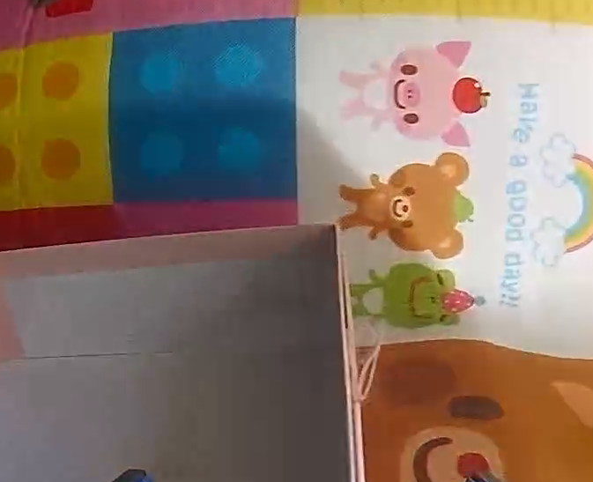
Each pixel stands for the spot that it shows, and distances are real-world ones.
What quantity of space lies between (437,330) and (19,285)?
0.728ft

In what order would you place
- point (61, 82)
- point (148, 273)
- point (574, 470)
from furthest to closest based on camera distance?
1. point (61, 82)
2. point (148, 273)
3. point (574, 470)

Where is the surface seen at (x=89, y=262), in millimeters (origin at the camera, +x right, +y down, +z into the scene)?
(-103, 9, 315)

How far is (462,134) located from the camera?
0.328 m

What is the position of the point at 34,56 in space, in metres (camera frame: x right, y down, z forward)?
(-0.149, -0.109, 0.347)

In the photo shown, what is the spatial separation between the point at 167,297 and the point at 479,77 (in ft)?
0.631

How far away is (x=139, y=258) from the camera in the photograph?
312mm

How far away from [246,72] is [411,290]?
146 millimetres

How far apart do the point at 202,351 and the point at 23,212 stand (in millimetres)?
133

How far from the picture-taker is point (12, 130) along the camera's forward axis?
0.344 meters

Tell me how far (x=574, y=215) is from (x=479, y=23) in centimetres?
11.4

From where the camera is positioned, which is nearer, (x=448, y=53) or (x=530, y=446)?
(x=530, y=446)

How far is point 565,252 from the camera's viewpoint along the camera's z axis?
0.340m

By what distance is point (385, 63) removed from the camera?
0.325m

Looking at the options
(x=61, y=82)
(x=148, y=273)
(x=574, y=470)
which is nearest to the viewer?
(x=574, y=470)

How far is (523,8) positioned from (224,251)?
19.9cm

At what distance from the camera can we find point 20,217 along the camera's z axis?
13.83 inches

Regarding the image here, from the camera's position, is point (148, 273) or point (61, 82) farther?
point (61, 82)

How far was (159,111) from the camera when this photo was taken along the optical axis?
336mm

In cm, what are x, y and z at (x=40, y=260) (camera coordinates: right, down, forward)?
(-13.0, 0.7, 31.7)

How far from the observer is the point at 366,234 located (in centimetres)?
34.7

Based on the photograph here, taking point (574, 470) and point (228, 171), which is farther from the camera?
point (228, 171)

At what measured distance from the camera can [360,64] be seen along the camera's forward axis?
326 mm
